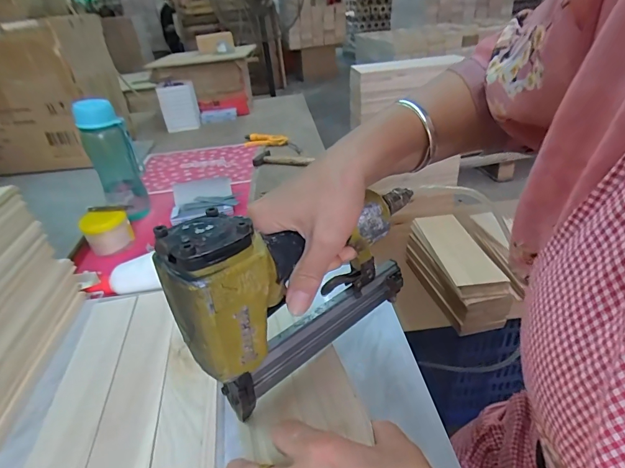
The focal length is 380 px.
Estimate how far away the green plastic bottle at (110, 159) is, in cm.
74.1
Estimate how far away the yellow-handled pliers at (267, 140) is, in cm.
110.5
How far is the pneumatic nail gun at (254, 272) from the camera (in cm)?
30.9
